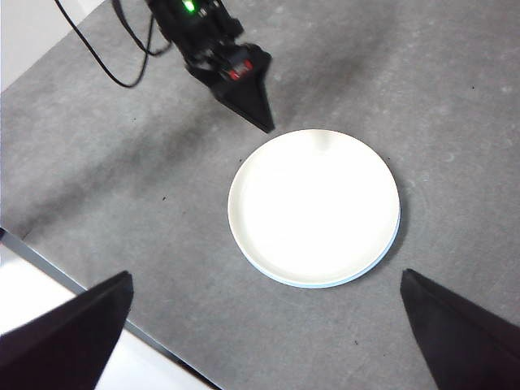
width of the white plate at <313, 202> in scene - 205 mm
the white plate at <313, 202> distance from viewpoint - 465 mm
